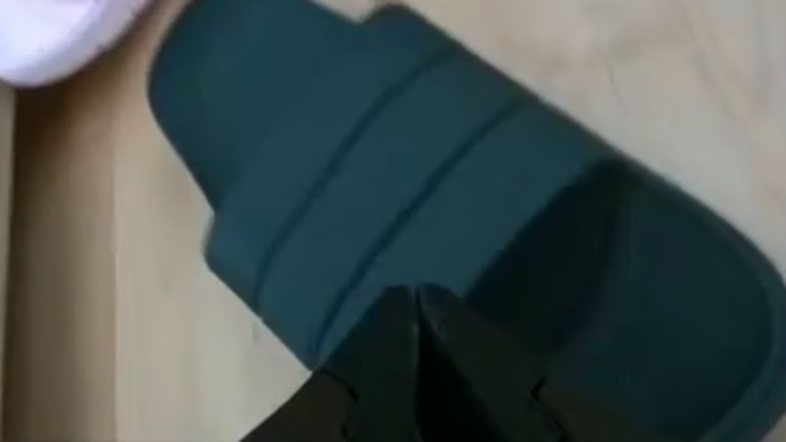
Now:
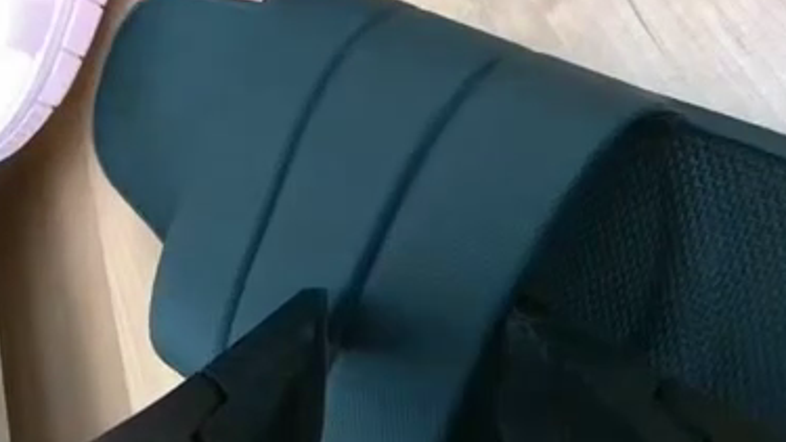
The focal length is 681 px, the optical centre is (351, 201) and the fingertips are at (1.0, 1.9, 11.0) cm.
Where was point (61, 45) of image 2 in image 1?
out of view
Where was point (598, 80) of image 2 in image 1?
[583, 133]
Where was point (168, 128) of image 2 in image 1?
[225, 92]
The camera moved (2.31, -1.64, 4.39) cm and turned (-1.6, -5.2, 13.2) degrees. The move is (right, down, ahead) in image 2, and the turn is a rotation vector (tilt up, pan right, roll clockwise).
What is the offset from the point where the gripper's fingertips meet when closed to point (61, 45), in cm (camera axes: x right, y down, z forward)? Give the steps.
Same point in image 1: out of view, so can't triangulate
Depth ≈ 28.5 cm
Right of the camera = (x - centre x) · depth / focal length = (61 - 351) · 28.5 / 681 = -12.1 cm
Down from the camera = (y - centre y) · depth / focal length = (45 - 201) · 28.5 / 681 = -6.5 cm
Offset = (right, down, depth) - fingertips = (-12.1, -6.5, 28.5) - (1.0, 1.9, 11.0) = (-13.1, -8.4, 17.5) cm
Is that point where the fingertips would close? no
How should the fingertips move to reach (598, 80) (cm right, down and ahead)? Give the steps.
Same point in image 1: (583, 133)
Lens distortion: small
With the camera's turn undone = (583, 133) rotated by (1.6, 5.2, -13.2) degrees = (630, 51)
Shift in x = 630 - 598 = 32 px
Pixels from centre = 630 - 351 = 279 px
Depth = (focal length · move right - pixels from centre · move ahead) / shift = (681 · 2.31 - 279 · 4.39) / 32 = (1573.11 - 1224.81) / 32 = 348.3 / 32 = 10.9 cm
Right of the camera = (x - centre x) · depth / focal length = (598 - 351) · 10.9 / 681 = 4.0 cm
Down from the camera = (y - centre y) · depth / focal length = (80 - 201) · 10.9 / 681 = -1.9 cm
Offset = (right, down, depth) - fingertips = (4.0, -1.9, 10.9) - (1.0, 1.9, 11.0) = (3.0, -3.8, -0.1) cm
Is that point where the fingertips would close? no
